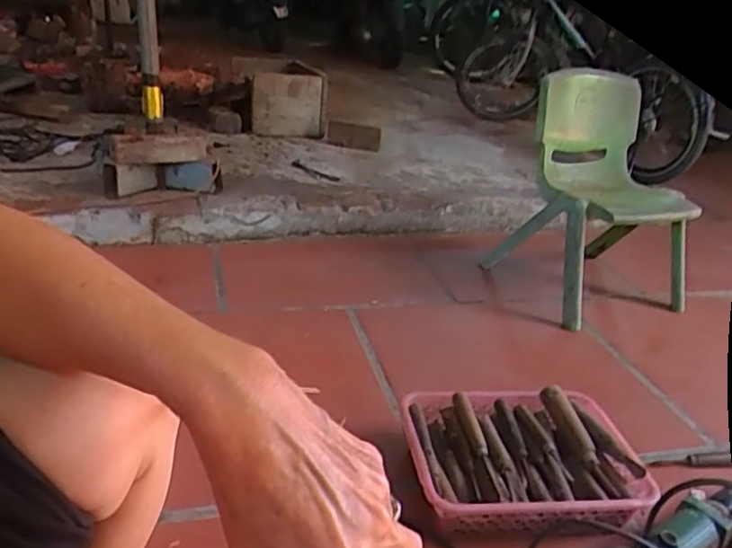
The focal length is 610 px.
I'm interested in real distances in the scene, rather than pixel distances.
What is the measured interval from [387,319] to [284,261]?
1.458ft

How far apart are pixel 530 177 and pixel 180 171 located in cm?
125.2

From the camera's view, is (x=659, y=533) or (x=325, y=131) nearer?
(x=659, y=533)

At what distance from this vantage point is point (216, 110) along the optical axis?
2.396m

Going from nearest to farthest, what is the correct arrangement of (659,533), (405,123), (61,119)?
(659,533) → (61,119) → (405,123)

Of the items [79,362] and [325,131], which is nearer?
[79,362]

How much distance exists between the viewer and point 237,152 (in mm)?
2153

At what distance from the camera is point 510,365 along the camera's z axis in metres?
1.250

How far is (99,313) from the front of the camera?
300mm

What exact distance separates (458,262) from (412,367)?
45.3cm

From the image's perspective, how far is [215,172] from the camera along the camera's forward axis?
5.449ft

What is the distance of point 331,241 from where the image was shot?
1.646 metres

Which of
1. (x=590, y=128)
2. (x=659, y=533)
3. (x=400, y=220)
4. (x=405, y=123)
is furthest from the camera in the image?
(x=405, y=123)

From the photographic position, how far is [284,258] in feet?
5.359

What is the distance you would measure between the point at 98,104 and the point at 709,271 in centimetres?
233.0

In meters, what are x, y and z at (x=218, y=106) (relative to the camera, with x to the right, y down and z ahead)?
(-0.578, -0.655, 2.392)

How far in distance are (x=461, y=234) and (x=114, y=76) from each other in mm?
1570

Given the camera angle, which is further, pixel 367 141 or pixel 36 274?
pixel 367 141

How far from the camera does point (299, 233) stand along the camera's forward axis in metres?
1.630

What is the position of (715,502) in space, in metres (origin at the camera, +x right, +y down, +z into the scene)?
(0.474, 0.311, 0.832)

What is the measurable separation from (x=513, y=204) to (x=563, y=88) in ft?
1.538

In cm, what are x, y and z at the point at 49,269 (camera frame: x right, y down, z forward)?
(-16.1, -0.2, 31.1)

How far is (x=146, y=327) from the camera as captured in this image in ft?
0.972
